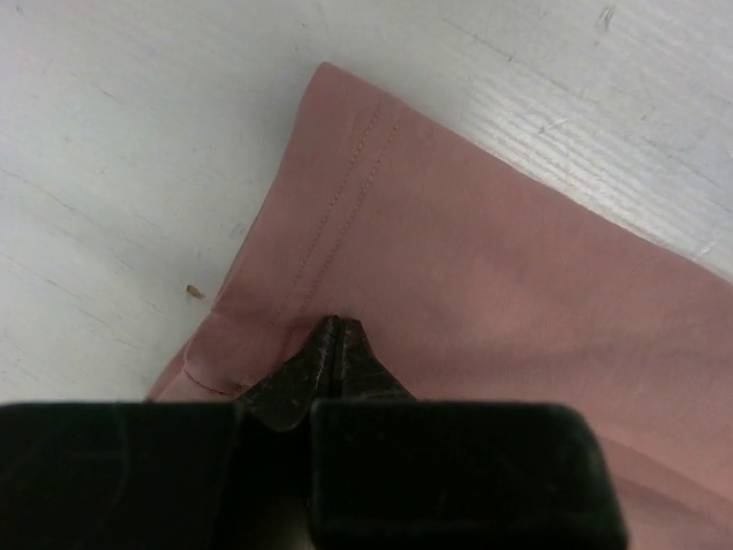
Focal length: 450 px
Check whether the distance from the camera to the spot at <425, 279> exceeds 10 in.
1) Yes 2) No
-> 2
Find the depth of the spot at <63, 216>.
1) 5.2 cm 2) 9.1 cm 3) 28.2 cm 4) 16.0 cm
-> 4
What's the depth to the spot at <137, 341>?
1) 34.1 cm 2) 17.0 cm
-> 2
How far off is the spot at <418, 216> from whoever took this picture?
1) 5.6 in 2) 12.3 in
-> 1
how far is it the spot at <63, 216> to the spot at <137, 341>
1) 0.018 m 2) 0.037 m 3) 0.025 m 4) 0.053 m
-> 4
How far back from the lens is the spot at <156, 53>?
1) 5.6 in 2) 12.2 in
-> 1
